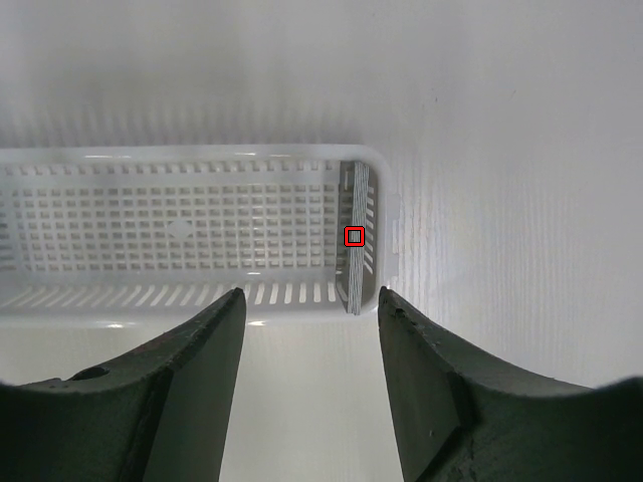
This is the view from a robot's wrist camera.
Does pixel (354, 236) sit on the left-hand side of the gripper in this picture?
No
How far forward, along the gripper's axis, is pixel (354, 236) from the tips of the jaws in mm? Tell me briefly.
99mm forward.
